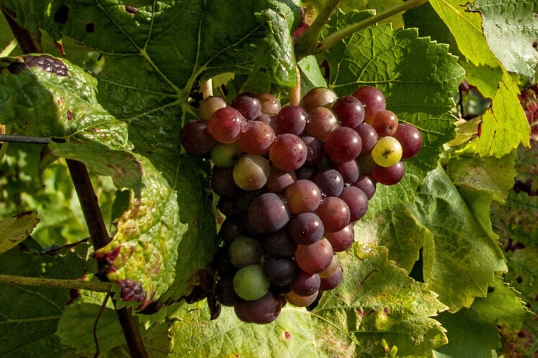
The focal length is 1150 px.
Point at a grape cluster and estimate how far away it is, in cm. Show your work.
Position in the image: (294, 189)
Edge pixels: (230, 305), (365, 86)
Size in the image = √((365 − 230)² + (305 − 86)²) = 257 px
True size ≈ 7.6 cm
Distance = focal length × true size ÷ size in the image = 1150 × 7.6 ÷ 257 = 34.0 cm
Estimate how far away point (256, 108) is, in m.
0.342
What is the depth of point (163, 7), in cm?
34.8
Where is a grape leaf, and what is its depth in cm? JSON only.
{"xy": [330, 357], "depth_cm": 39.9}
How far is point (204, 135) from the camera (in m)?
0.341
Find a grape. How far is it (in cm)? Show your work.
Position in the image: (259, 309)
Edge pixels: (236, 314), (283, 302)
Size in the image = √((283 − 236)² + (314 − 302)²) = 49 px
True size ≈ 1.4 cm
Distance = focal length × true size ÷ size in the image = 1150 × 1.4 ÷ 49 = 32.9 cm
